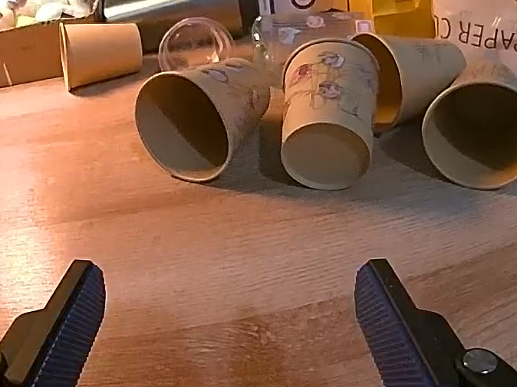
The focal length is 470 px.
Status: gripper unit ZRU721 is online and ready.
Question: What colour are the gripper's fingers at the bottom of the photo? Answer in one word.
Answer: Black

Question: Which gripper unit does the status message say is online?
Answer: The status message says unit ZRU721 is online.

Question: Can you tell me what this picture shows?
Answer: Several paper cups, some with a floral print, lie at the back of a wooden surface along with some clear containers, with two gripper fingers in the foreground.

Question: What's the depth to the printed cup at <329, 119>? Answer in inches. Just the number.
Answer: 10.4

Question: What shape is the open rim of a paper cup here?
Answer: Round, like a circle

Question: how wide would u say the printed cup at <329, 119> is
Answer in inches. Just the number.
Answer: 2.2

